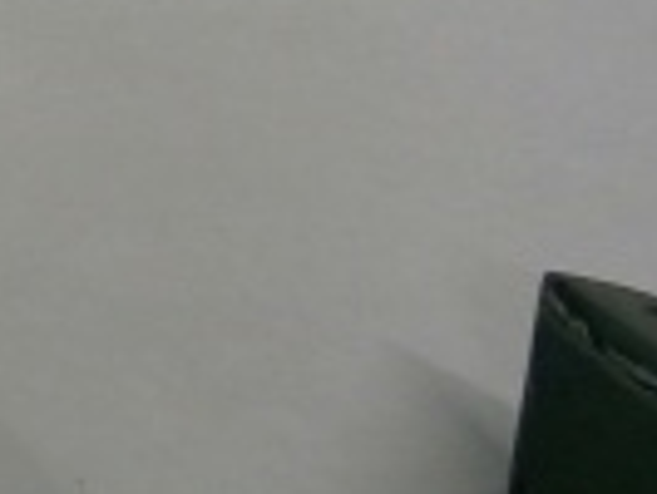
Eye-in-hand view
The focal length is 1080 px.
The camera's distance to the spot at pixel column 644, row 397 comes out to 8.6 centimeters.
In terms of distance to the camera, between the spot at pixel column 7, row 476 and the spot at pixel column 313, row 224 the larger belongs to the spot at pixel column 313, row 224.
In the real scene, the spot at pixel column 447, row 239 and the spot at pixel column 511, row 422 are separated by 2.4 centimeters, point to point.
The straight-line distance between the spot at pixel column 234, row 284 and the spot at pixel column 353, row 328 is 1.5 centimeters.
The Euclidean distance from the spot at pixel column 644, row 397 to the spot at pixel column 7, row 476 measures 6.3 centimeters.
